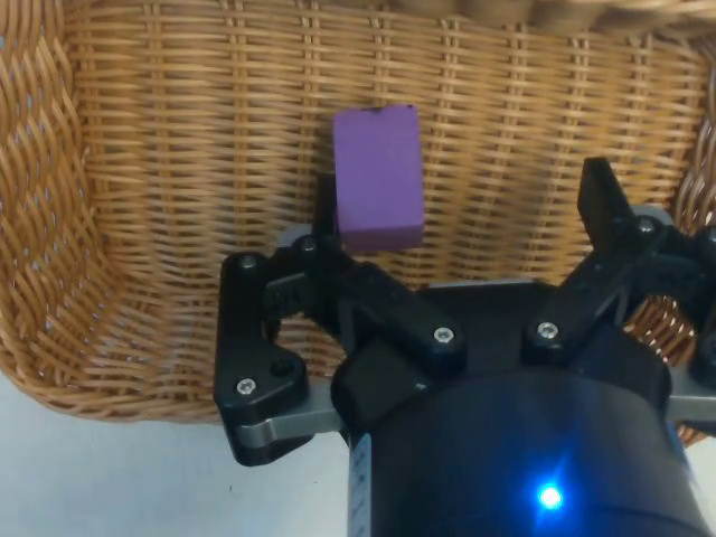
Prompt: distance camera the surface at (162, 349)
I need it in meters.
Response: about 0.291 meters

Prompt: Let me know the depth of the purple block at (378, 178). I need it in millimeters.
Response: about 212 millimeters

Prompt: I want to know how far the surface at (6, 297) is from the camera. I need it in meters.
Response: about 0.247 meters

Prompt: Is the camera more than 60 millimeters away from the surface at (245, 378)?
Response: yep

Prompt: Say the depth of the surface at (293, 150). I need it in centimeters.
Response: about 26.5 centimeters

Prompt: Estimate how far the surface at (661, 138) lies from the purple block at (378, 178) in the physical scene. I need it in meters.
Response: about 0.129 meters

